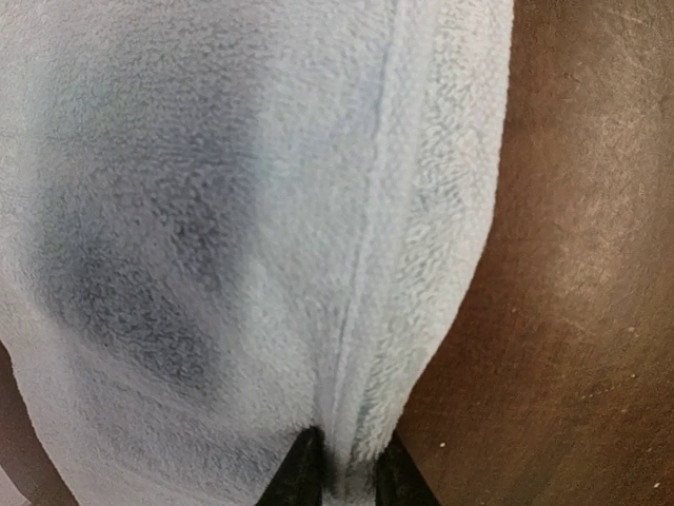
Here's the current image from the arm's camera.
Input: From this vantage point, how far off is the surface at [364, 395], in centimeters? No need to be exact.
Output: Estimated at 7 centimeters.
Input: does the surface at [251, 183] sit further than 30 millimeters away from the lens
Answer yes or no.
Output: Yes.
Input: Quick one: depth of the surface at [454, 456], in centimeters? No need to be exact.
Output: 9 centimeters.
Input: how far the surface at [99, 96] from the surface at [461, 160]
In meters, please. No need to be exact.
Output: Just about 0.08 meters.
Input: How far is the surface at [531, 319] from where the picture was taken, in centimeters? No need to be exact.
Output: I'd say 7 centimeters.
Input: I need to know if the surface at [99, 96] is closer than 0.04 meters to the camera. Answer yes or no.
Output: No.
